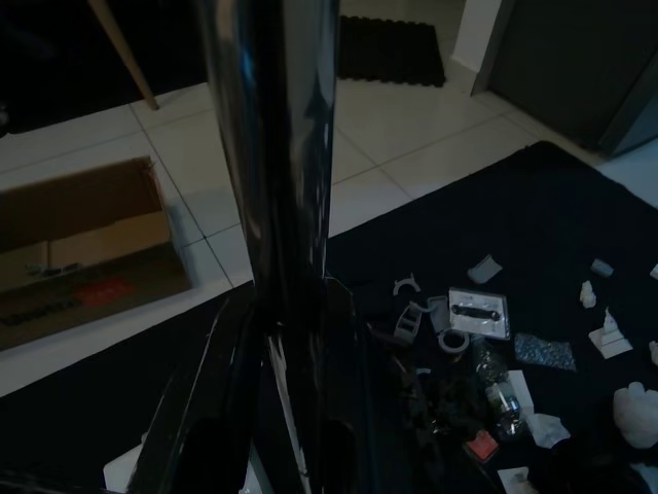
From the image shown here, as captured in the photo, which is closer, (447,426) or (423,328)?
(447,426)

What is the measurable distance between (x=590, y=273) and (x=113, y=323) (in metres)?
1.050

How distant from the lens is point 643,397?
70.6cm

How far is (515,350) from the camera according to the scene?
2.693 feet

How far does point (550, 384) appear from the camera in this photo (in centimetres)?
78.2

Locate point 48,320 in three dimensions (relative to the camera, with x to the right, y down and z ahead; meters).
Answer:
(-0.535, 0.146, 0.779)

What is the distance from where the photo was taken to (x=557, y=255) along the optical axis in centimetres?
97.6

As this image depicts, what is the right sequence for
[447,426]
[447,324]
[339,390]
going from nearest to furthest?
[339,390], [447,426], [447,324]

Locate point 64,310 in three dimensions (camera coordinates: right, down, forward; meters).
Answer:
(-0.503, 0.126, 0.775)

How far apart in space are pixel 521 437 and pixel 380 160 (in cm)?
77.0

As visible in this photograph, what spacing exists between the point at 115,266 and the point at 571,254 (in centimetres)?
99.3

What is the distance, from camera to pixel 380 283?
895 mm

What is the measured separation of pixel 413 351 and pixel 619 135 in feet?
2.860

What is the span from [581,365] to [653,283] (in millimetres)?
309

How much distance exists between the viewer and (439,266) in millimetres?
947

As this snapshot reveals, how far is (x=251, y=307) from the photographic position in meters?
0.087

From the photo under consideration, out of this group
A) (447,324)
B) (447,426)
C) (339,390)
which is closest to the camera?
(339,390)

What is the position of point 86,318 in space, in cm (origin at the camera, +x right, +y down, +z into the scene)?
(-48.4, 14.9, 81.6)

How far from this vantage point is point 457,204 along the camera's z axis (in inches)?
42.41

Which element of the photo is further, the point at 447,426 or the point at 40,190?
the point at 40,190

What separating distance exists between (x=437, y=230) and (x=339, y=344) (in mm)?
982

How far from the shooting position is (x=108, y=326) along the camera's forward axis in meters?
0.828
